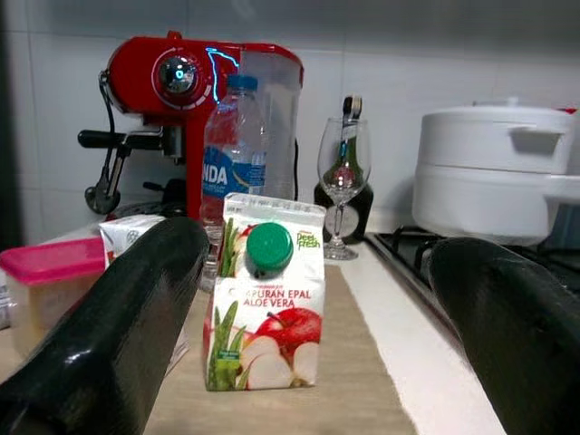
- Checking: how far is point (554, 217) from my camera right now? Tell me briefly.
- Point (554, 217) is at a depth of 47.2 centimeters.
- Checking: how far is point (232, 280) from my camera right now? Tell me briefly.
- Point (232, 280) is at a depth of 22.6 centimeters.
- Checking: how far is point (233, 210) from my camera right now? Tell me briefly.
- Point (233, 210) is at a depth of 23.5 centimeters.
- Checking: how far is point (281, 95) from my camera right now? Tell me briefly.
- Point (281, 95) is at a depth of 49.1 centimeters.
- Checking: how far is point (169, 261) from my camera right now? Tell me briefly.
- Point (169, 261) is at a depth of 7.9 centimeters.
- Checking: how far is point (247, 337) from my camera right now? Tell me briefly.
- Point (247, 337) is at a depth of 21.9 centimeters.
